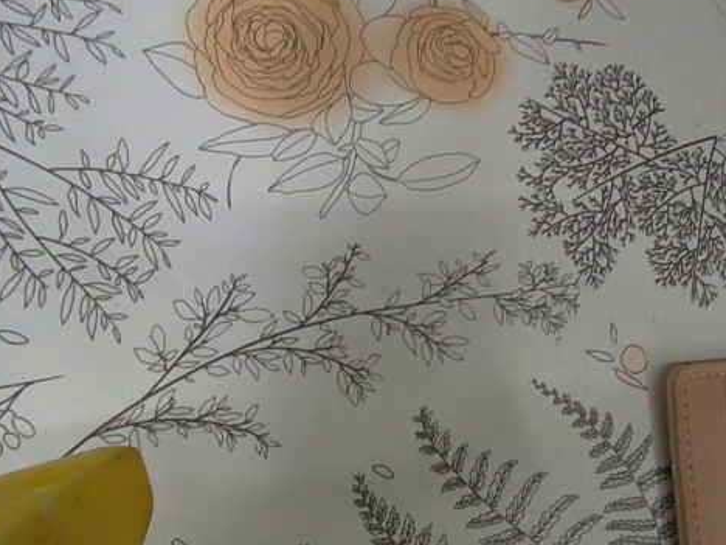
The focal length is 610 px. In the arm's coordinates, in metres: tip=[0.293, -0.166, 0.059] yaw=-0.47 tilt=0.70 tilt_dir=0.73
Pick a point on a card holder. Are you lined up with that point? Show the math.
Card holder: at (703, 497)
Spot straight below the gripper: (391, 439)
Offset right in the picture: about 0.077 m
Offset up in the picture: about -0.017 m
Picture right, in the arm's axes = (cos(yaw), sin(yaw)) = (cos(-0.47), sin(-0.47)) = (0.892, -0.453)
Picture up, in the arm's axes = (-sin(yaw), cos(yaw)) = (0.453, 0.892)
Move = offset right * picture right + offset up * picture up = 0.077 * (0.892, -0.453) + (-0.017) * (0.453, 0.892) = (0.061, -0.050) m
Target = tip + move = (0.293, -0.166) + (0.061, -0.050) = (0.354, -0.216) m
Length of the move = sqrt(0.061^2 + (-0.050)^2) = 0.079 m
Lined up (within 0.02 m)? 0.079 >= 0.02, so no
